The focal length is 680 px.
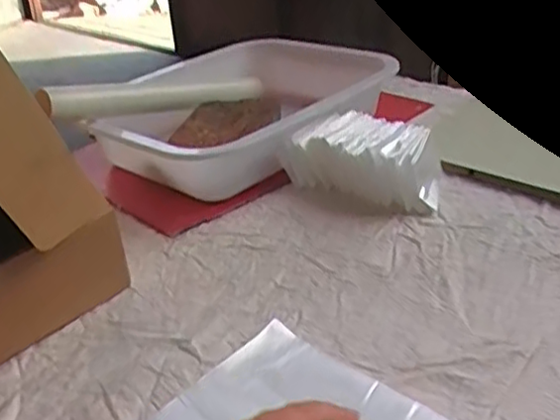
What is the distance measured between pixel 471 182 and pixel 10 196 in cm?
49.1

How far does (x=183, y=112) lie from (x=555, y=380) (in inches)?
23.74

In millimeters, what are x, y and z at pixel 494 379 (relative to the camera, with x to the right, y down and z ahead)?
(158, 126, 514)

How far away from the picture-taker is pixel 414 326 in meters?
0.567

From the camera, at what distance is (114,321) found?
0.591 m

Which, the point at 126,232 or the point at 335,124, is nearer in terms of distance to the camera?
the point at 126,232

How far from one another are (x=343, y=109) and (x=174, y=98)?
25.1 centimetres

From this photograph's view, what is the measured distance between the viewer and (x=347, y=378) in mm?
501

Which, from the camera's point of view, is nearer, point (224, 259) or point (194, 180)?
point (224, 259)

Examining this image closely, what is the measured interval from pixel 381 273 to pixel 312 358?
5.72 inches

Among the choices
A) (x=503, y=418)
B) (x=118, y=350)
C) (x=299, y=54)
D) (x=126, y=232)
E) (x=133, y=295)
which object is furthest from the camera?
(x=299, y=54)

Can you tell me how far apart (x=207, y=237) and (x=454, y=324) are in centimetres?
26.5

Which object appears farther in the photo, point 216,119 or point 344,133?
point 216,119

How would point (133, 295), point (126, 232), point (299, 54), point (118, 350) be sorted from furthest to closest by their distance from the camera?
1. point (299, 54)
2. point (126, 232)
3. point (133, 295)
4. point (118, 350)

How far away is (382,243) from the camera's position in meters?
0.674

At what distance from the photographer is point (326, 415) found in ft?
1.035

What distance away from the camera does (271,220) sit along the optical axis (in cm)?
72.1

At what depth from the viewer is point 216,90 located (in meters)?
0.982

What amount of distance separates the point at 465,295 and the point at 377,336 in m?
0.097

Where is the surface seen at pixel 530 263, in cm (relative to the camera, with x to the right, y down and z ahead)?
(22.9, 4.9, 63.8)

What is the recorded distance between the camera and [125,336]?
1.867 feet

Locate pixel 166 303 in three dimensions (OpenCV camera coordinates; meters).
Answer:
(-0.103, 0.085, 0.612)

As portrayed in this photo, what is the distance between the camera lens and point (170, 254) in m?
0.684
